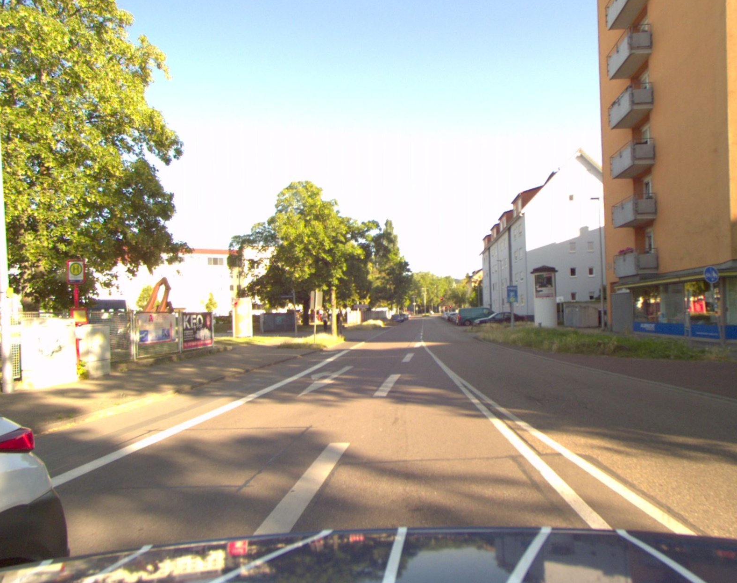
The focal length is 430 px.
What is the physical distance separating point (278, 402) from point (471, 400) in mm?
3891

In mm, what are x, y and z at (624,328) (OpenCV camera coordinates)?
(15195, 2207, 23983)

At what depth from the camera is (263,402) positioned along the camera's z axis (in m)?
8.90

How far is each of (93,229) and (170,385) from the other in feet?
26.3

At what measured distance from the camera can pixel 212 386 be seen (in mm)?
11358

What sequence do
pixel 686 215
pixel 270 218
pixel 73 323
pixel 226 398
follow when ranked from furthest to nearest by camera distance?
1. pixel 270 218
2. pixel 686 215
3. pixel 73 323
4. pixel 226 398

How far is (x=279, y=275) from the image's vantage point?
1681 inches

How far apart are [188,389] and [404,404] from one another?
18.9ft

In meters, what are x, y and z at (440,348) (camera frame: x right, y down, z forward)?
(3.48, 2.71, 19.85)

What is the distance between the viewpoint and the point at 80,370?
1156cm

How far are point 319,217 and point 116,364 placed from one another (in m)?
14.4

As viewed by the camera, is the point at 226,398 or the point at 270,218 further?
the point at 270,218

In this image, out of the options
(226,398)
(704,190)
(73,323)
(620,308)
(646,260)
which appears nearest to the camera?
(226,398)

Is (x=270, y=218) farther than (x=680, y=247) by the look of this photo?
Yes

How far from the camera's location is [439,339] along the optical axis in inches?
1016

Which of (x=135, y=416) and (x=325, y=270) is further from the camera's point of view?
(x=325, y=270)

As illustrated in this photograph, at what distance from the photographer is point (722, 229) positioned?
609 inches

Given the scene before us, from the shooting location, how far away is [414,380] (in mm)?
10547

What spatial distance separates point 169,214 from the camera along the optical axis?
566 inches

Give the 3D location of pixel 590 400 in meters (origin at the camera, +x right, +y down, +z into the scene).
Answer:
(4.21, 2.07, 7.64)

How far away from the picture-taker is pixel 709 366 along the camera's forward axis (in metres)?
10.9

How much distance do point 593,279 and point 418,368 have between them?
3993cm

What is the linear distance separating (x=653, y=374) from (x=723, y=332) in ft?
26.2
